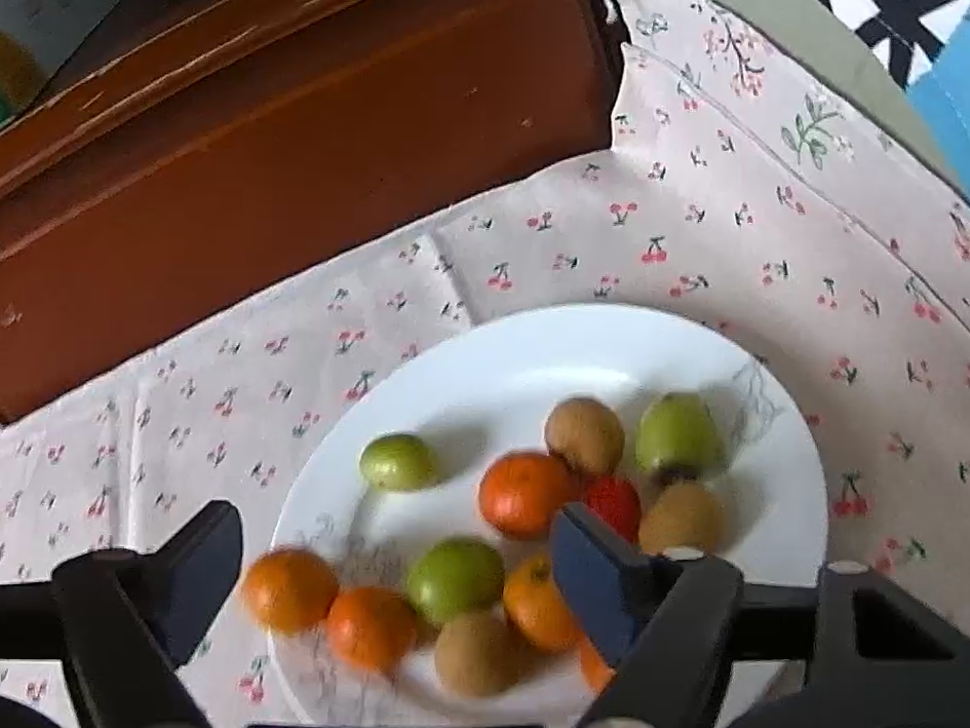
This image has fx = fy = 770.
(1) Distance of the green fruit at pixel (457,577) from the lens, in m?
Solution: About 0.237 meters.
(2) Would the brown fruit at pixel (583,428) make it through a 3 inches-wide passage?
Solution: Yes.
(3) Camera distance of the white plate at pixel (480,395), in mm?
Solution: About 319 millimeters.
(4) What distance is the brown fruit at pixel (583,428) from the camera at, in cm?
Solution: About 25.8 centimeters.
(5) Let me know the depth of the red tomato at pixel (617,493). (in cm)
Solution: About 24.4 centimeters.
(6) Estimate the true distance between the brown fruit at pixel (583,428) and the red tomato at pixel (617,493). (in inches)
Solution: About 1.0 inches.
